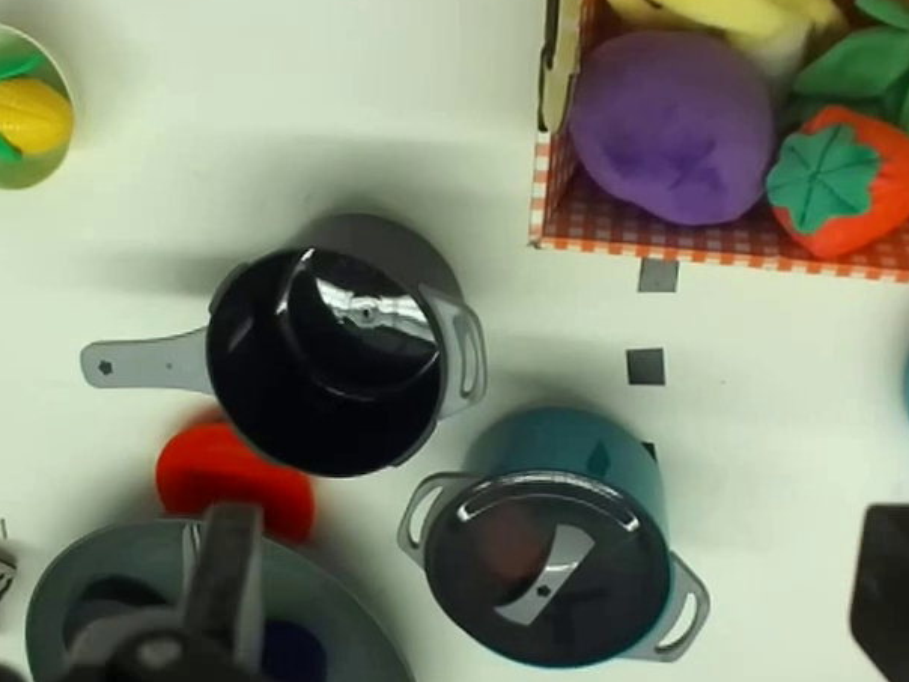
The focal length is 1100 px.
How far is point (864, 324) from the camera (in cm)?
51.8
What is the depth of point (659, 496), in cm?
54.5
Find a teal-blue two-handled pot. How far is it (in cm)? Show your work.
Pixel: (532, 529)
Edge pixels: (485, 434), (628, 656)
Span in the image = sqrt((628 - 485)**2 + (656 - 434)**2) = 264 px
Actual span ~ 12.8 cm
Distance from the camera = focal length * actual span / span in the image = 1100 * 12.8 / 264 = 53.3 cm
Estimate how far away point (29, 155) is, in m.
0.537
